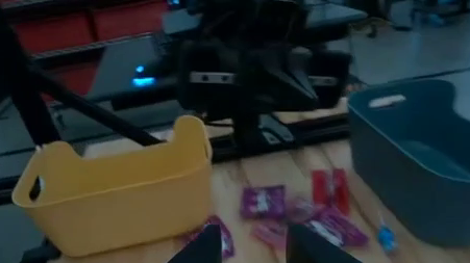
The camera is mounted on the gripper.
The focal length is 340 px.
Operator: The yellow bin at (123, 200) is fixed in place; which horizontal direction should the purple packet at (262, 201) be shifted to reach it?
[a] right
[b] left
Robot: b
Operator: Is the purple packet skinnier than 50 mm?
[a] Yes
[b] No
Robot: b
